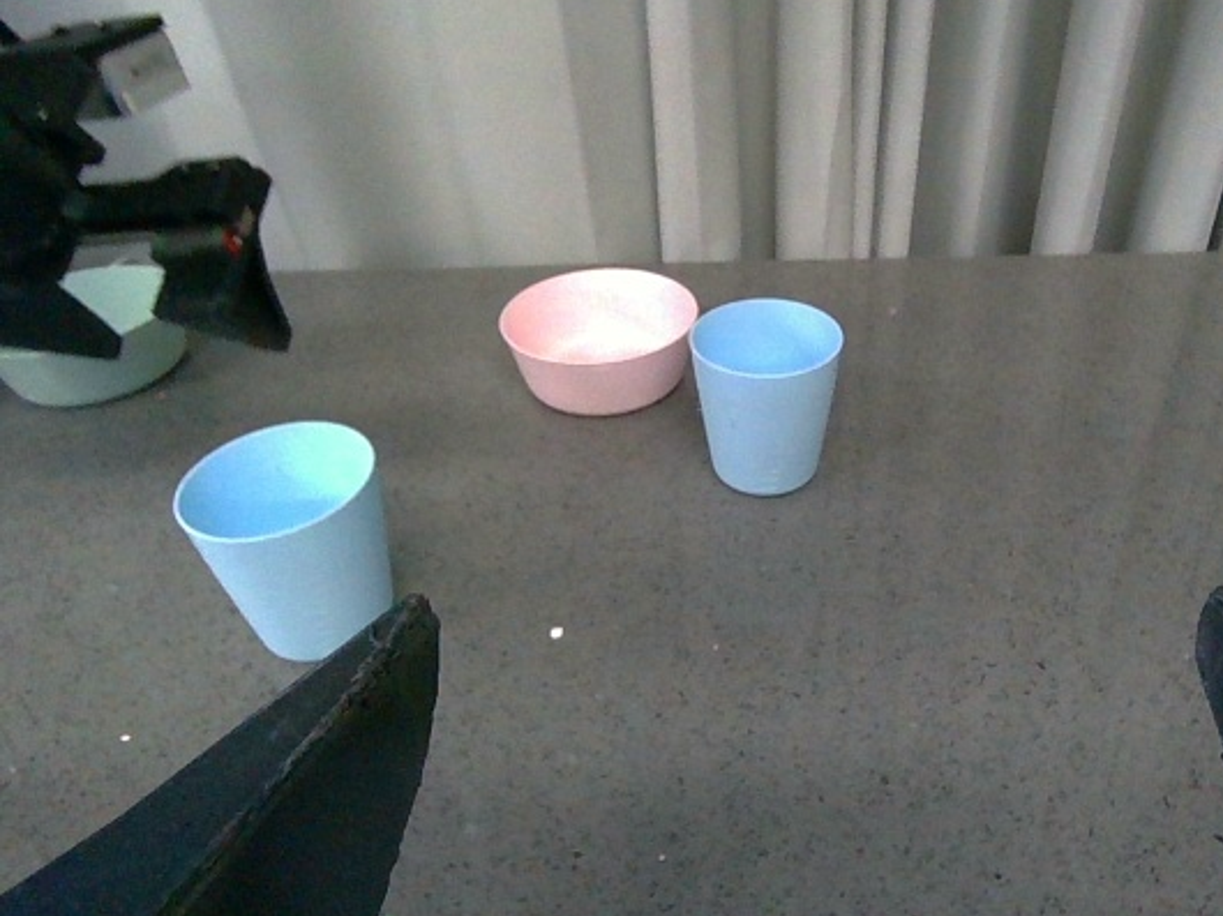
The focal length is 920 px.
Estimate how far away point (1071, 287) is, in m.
0.691
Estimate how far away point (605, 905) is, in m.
0.305
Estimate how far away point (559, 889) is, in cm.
31.0
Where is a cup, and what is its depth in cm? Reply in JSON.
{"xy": [280, 508], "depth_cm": 40.2}
